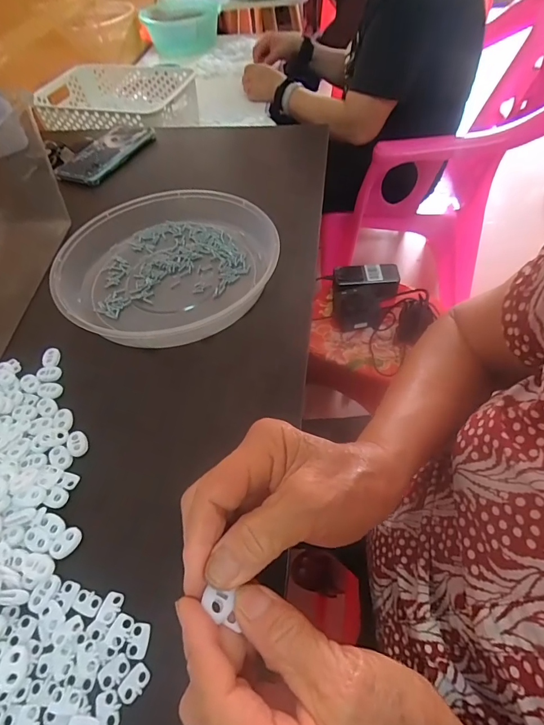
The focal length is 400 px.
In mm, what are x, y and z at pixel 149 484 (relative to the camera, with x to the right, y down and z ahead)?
(-97, 97, 320)

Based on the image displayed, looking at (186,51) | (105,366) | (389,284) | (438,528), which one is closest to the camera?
(438,528)

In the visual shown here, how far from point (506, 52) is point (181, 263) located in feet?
4.03

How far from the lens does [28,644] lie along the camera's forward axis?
9.93 inches

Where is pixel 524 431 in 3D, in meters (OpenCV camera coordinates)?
(0.145, 0.039, 0.231)

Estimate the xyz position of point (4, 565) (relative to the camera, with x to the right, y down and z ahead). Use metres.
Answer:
(-0.182, 0.139, 0.274)

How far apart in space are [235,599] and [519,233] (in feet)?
6.46

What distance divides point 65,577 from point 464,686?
10.73 inches

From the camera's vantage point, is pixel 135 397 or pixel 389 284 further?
pixel 389 284

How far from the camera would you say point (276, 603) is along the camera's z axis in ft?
0.61

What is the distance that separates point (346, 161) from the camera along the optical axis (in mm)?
948

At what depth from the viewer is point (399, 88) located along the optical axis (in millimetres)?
1102

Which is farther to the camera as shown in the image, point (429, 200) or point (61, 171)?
point (429, 200)

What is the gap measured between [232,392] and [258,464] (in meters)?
0.17

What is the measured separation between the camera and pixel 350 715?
0.15 meters

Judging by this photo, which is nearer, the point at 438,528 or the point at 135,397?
the point at 438,528

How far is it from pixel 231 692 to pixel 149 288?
14.91 inches

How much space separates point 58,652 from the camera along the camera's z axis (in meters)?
0.25

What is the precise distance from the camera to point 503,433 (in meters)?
0.23

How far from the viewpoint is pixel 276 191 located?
551mm

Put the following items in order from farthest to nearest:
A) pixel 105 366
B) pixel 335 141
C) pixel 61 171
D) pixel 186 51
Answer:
1. pixel 186 51
2. pixel 335 141
3. pixel 61 171
4. pixel 105 366

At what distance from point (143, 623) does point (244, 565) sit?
0.399ft

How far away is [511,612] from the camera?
218 millimetres
